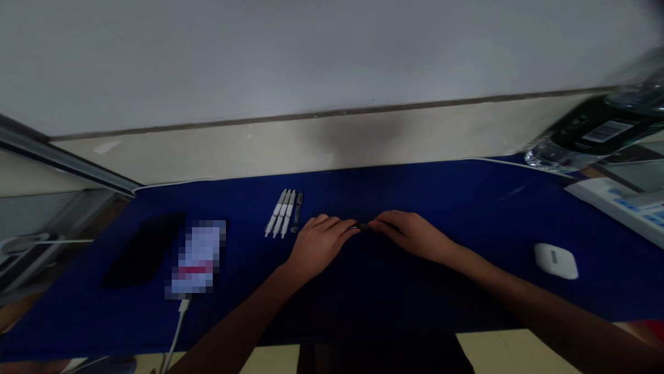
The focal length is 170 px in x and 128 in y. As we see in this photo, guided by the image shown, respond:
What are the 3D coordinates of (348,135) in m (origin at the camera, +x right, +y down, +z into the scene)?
(0.035, -0.142, 0.350)

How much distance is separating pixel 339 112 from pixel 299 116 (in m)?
0.075

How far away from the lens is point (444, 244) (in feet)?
0.759

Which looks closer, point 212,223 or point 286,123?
point 286,123

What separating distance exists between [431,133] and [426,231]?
0.276 m

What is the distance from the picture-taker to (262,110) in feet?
1.036

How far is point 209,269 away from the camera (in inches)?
11.84

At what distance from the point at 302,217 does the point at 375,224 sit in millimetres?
160

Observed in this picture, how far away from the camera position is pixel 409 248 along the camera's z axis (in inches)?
9.85

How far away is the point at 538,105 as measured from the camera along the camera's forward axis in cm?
30.7

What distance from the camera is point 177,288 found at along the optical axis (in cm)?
29.9

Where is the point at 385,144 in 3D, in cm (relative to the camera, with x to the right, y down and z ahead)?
(12.2, -12.6, 37.6)

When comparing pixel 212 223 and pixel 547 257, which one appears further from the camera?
pixel 212 223

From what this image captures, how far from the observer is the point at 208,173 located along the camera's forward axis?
44.5 centimetres

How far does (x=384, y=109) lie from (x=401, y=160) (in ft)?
0.567

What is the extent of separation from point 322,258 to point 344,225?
0.237 feet

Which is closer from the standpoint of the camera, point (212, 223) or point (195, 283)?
point (195, 283)

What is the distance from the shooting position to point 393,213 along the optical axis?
0.926 feet

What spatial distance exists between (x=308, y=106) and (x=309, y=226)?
281 millimetres

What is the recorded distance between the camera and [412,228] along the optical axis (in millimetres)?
248

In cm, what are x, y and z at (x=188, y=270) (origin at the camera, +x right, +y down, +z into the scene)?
(-23.3, 18.1, 29.8)
